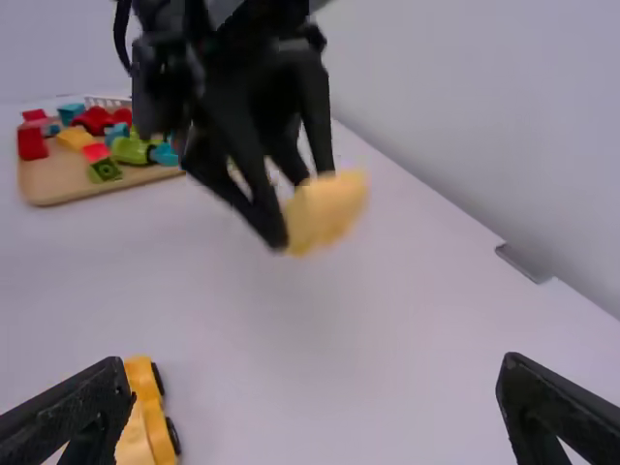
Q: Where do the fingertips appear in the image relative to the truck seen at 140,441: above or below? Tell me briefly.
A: In the image, the fingertips are above the truck seen at 140,441.
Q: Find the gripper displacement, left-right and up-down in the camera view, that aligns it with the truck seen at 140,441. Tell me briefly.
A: Adjust 10.7 centimeters to the left and 14.4 centimeters down.
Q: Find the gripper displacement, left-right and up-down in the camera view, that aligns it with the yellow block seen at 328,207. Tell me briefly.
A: Adjust 0.7 centimeters to the right and 1.2 centimeters up.
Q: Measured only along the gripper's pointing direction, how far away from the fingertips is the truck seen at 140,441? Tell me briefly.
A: 8.5 centimeters along the approach axis.
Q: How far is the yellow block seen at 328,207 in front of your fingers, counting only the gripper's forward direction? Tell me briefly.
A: About 8.4 centimeters.
